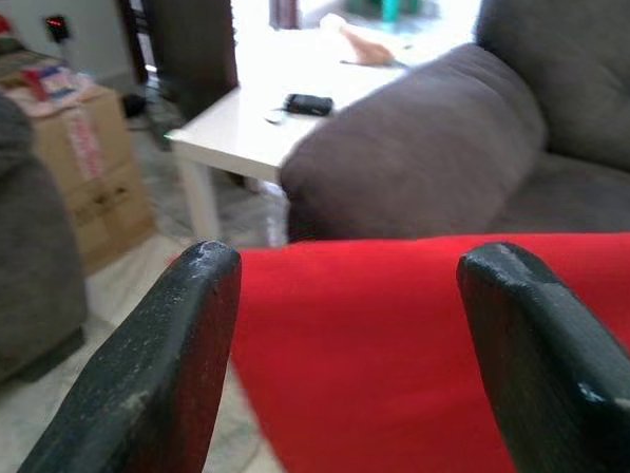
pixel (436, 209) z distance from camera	0.497 metres
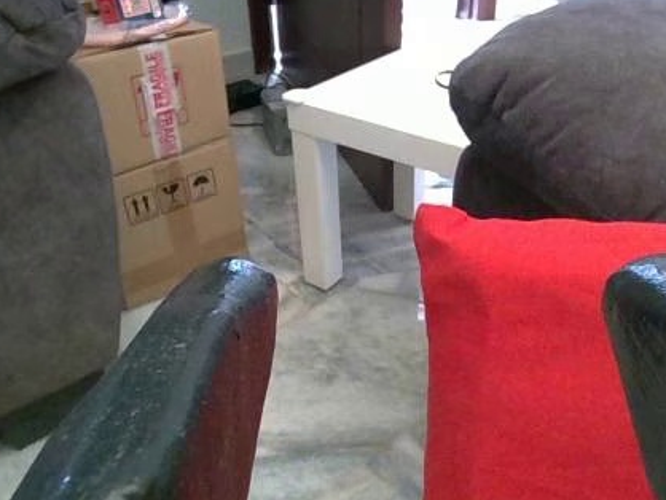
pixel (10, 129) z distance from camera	0.651 metres
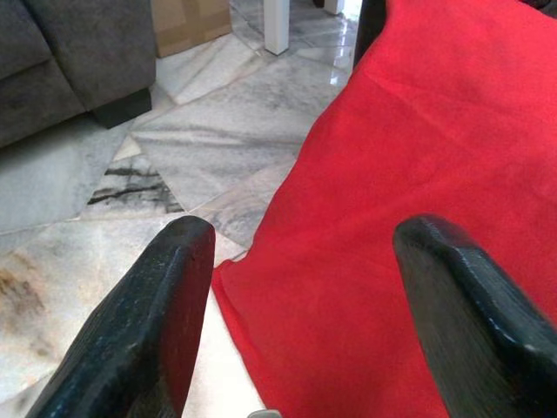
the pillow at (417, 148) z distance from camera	0.285 metres
